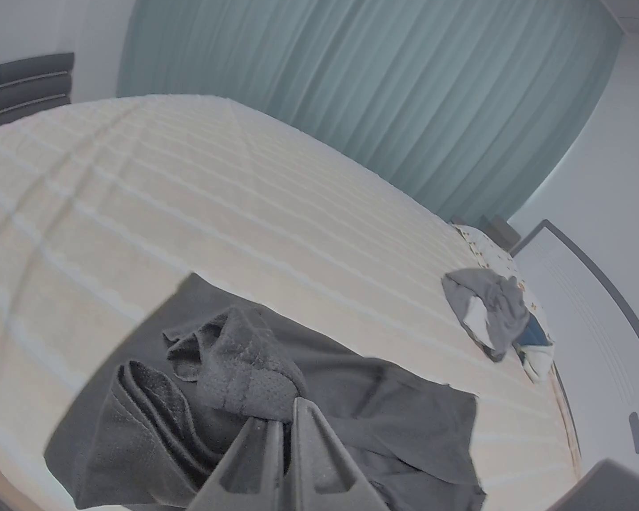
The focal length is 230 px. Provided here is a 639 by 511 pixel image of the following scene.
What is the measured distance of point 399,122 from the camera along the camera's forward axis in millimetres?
1334

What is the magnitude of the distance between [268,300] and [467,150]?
1.659 m

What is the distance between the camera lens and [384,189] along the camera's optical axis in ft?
3.418

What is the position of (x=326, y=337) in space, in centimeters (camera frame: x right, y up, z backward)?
(0.9, -9.0, -24.6)

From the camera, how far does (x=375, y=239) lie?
54.0 centimetres

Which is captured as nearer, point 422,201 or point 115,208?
point 115,208

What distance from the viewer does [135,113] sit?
0.469m

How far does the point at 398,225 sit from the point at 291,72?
125.6 cm

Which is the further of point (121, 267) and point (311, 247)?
point (311, 247)

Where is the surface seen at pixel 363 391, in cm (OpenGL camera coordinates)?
(5.0, -14.1, -21.8)

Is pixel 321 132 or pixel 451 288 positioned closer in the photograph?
pixel 451 288

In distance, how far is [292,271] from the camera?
308 millimetres

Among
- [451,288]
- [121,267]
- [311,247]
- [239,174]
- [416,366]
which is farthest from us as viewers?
[451,288]

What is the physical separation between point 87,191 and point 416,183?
166.0cm

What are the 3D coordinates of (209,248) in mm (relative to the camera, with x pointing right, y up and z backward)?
(-133, 11, -262)

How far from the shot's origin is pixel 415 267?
54.9 centimetres

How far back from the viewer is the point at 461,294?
1.673ft

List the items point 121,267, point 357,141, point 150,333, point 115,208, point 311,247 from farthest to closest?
1. point 357,141
2. point 311,247
3. point 115,208
4. point 121,267
5. point 150,333

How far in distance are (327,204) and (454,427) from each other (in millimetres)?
485

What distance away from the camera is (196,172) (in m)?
0.378

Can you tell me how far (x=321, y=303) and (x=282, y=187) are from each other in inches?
11.82

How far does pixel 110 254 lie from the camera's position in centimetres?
18.4

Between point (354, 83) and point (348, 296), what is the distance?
1457mm
